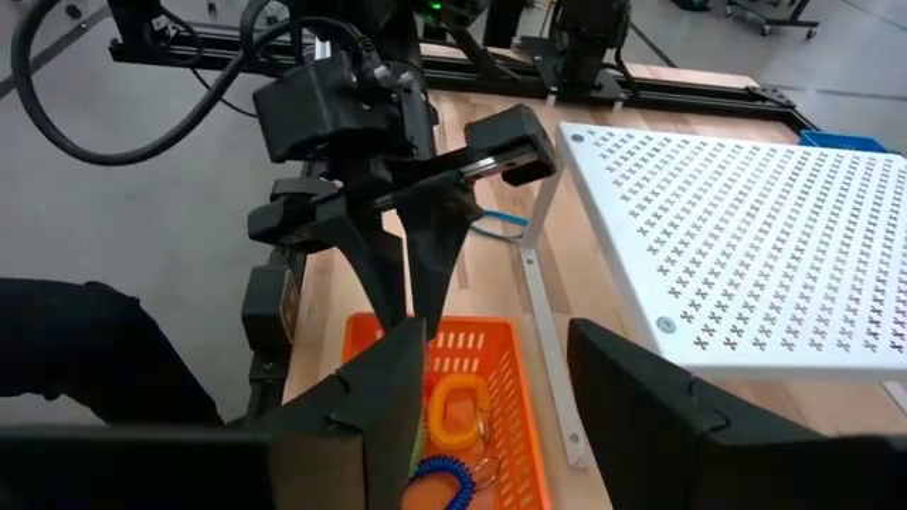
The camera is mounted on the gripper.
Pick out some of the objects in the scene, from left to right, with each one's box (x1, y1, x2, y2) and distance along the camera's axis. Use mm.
1. orange plastic basket: [343, 313, 550, 510]; 322 mm
2. blue coiled wristband: [410, 455, 476, 510]; 287 mm
3. white perforated metal shelf: [558, 123, 907, 380]; 273 mm
4. blue plastic basket: [799, 130, 890, 153]; 609 mm

